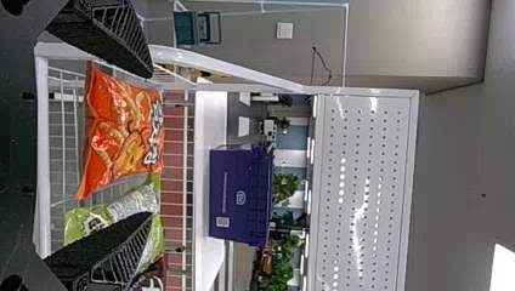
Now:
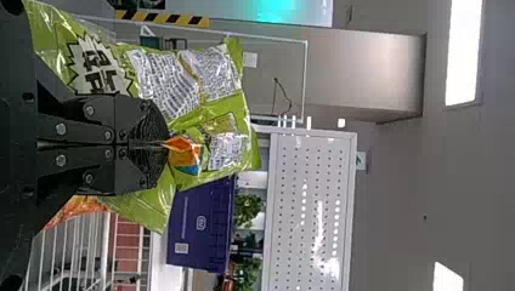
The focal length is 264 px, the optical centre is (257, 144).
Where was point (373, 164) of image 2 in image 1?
[421, 140]
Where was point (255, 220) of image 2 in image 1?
[292, 198]
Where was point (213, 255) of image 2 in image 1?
[253, 229]
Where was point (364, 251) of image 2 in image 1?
[410, 231]
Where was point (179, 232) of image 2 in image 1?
[219, 206]
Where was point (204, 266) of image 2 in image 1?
[245, 239]
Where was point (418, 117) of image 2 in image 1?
[478, 83]
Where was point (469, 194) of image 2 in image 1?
out of view
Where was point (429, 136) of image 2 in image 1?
[493, 105]
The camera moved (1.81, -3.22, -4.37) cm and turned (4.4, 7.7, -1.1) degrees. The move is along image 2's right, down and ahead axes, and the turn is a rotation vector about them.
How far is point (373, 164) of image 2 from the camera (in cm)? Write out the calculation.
In image 1: (421, 140)
Lens distortion: small
Corrected for the turn = (421, 140) rotated by (-4.4, -7.7, 1.1) degrees = (375, 163)
Parallax in x = 375 − 373 = 2 px, too small to triangulate
Depth by eye ≈ 308.3 cm
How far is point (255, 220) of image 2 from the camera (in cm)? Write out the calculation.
In image 1: (292, 198)
Lens distortion: small
Corrected for the turn = (292, 198) rotated by (-4.4, -7.7, 1.1) degrees = (255, 219)
Parallax in y = 219 − 220 = -1 px, too small to triangulate
Depth by eye ≈ 970.9 cm
